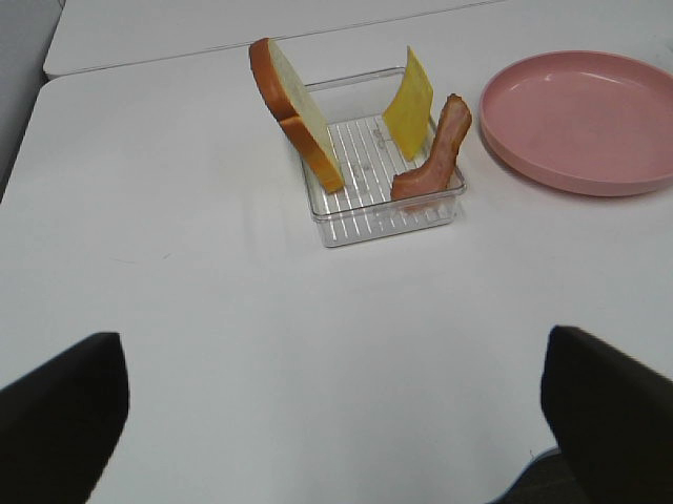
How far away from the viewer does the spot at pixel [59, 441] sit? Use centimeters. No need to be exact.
9 cm.
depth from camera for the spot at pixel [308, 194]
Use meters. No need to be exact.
0.46 m.
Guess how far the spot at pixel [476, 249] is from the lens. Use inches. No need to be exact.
18 in.
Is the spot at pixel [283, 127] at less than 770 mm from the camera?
Yep.
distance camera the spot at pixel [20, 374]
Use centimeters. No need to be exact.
41 cm.
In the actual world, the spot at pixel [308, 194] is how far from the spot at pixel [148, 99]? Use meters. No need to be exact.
0.30 m.
